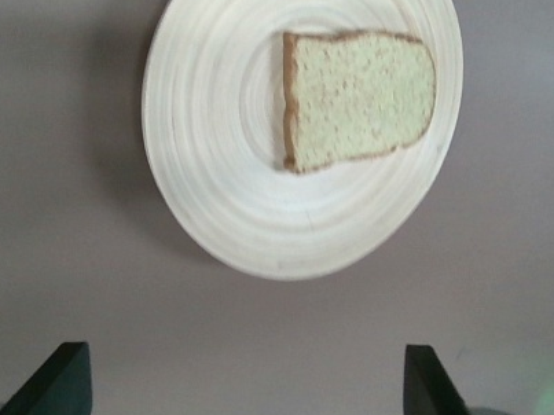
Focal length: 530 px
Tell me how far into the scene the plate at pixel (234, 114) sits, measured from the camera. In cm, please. It's 42.7cm away.
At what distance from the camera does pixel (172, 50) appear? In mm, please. 361mm.
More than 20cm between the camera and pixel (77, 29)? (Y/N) Y
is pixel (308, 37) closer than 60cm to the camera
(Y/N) Y
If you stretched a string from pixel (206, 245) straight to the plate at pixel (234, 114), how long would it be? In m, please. Close to 0.106m.
